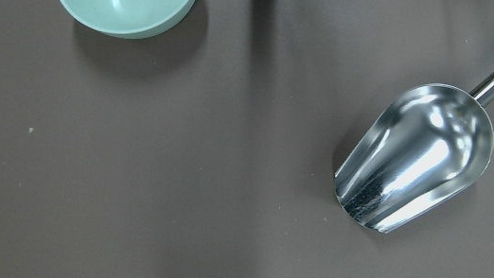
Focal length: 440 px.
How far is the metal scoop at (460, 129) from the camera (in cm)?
37.5
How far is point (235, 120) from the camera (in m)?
0.427
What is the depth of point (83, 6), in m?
0.409
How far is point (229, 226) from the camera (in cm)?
40.8
